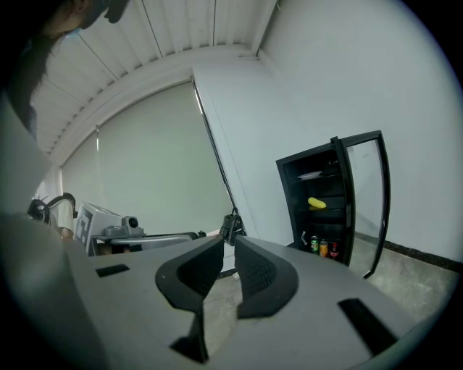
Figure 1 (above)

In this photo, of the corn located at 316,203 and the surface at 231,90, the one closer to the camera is the corn located at 316,203.
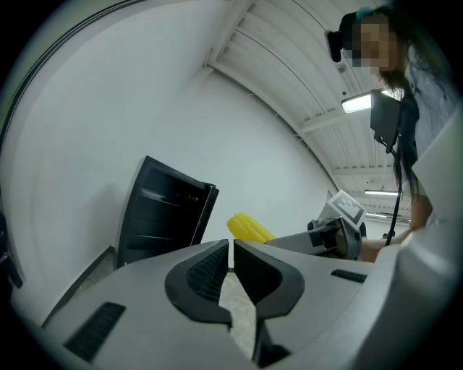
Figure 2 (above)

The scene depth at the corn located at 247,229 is 14.8 cm.
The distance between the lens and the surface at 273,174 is 168.6 cm.
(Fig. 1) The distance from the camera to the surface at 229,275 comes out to 104.7 cm.
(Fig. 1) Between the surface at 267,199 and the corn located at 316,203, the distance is 50.4 cm.
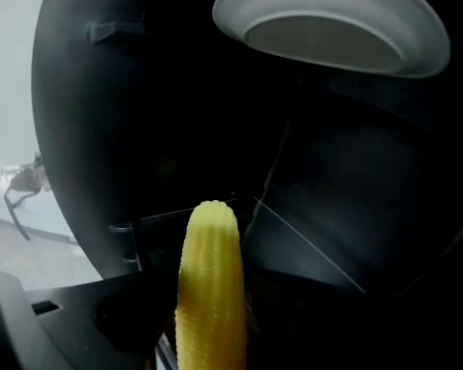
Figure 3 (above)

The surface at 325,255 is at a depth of 19.2 cm.
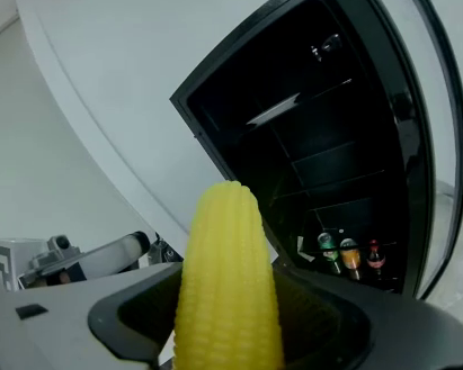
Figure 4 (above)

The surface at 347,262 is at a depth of 53.6 cm.
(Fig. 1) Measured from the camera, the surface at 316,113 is 83.2 cm away.
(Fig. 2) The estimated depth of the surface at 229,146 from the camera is 135.8 cm.
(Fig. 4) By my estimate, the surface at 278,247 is 49.1 cm from the camera.
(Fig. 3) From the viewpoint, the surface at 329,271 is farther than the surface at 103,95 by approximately 9.7 cm.
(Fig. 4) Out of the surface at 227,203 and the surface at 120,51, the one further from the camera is the surface at 120,51.
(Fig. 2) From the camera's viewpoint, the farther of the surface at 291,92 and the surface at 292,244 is the surface at 291,92.
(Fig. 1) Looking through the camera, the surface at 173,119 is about 117.9 cm away.
